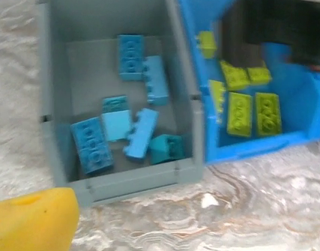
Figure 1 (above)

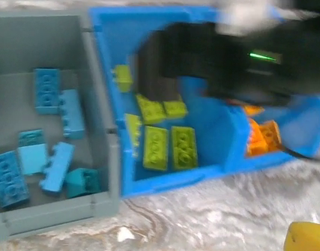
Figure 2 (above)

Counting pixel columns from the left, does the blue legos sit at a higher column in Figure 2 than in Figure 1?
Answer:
No
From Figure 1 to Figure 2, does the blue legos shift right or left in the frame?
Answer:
Left
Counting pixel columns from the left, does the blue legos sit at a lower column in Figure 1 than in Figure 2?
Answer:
No
